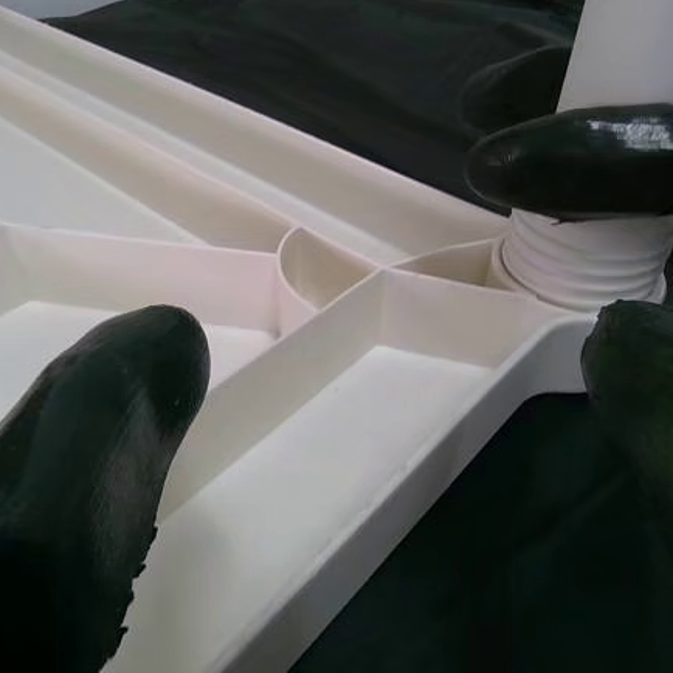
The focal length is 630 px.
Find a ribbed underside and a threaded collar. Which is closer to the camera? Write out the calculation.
Ribbed underside: at (28, 238), depth: about 17.6 cm
Threaded collar: at (577, 262), depth: about 14.6 cm
Comparison: 14.6 < 17.6
Answer: threaded collar
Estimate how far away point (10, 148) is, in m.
0.28
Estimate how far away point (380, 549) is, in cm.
12.9
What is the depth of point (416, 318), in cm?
16.5
